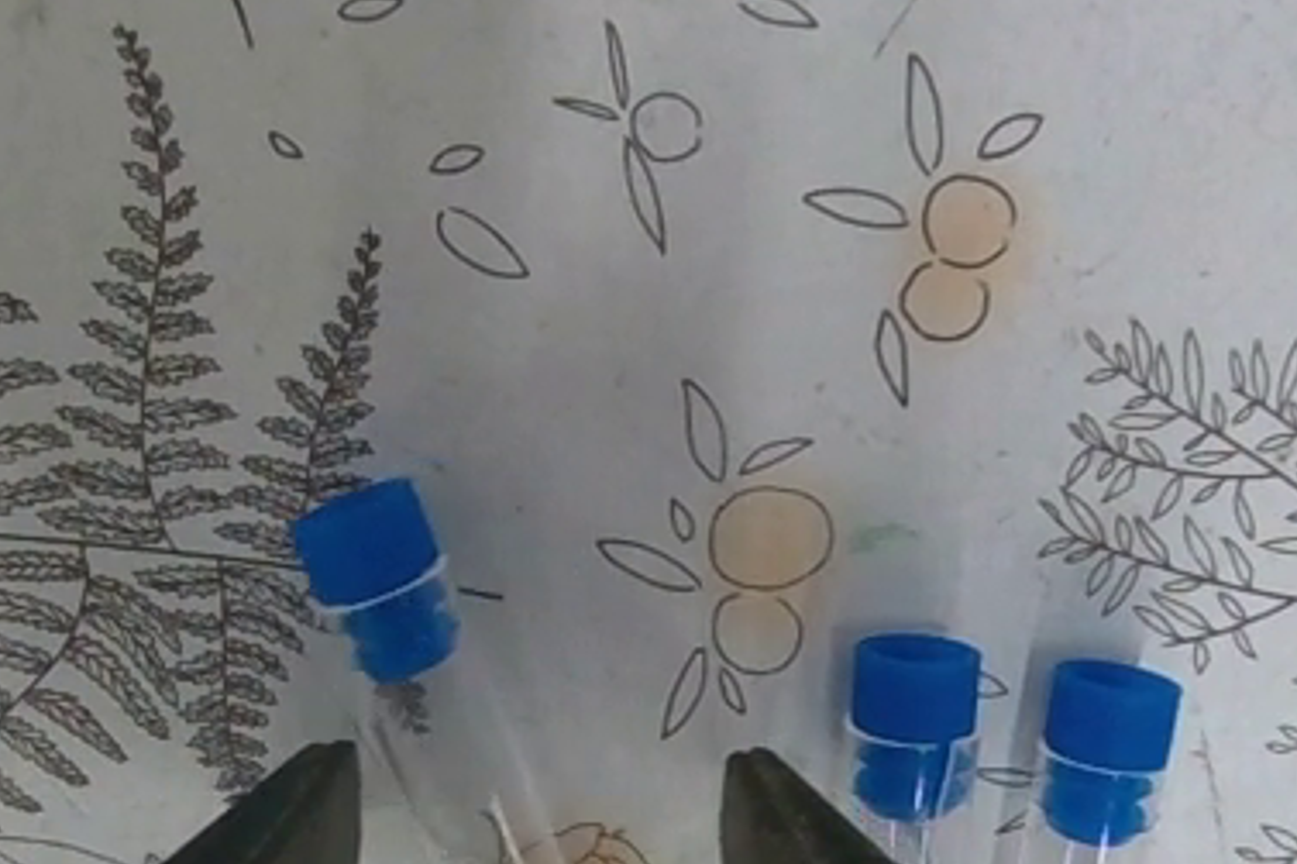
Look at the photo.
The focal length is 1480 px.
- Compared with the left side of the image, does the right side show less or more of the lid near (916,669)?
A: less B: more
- B
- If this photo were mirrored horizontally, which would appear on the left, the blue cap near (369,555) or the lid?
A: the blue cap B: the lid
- B
